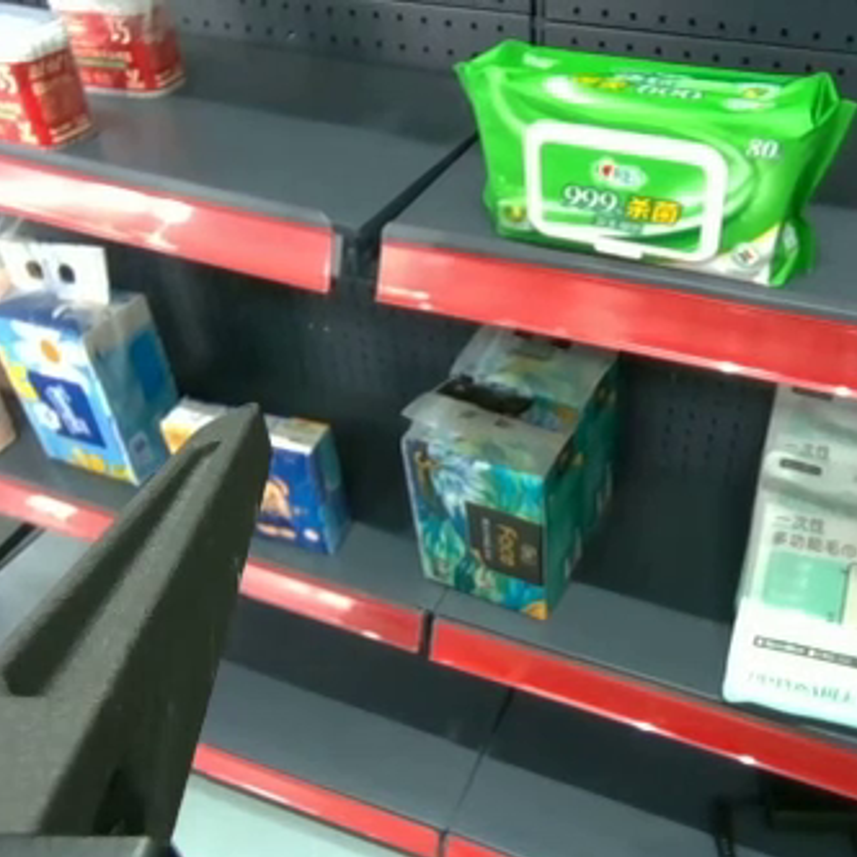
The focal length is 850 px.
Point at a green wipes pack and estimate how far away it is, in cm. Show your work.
Pixel: (659, 158)
Edges: (483, 145), (816, 182)
Size in the image = √((816 − 483)² + (182 − 145)²) = 335 px
Actual size ≈ 18.6 cm
Depth = focal length × actual size / size in the image = 850 × 18.6 / 335 = 47.2 cm
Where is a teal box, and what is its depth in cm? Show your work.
Pixel: (81, 352)
Edges: (58, 298), (126, 479)
Size in the image = √((126 − 58)² + (479 − 298)²) = 193 px
Actual size ≈ 18.8 cm
Depth = focal length × actual size / size in the image = 850 × 18.8 / 193 = 82.8 cm
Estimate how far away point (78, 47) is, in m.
0.664
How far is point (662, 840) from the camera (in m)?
0.989
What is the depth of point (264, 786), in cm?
103.1
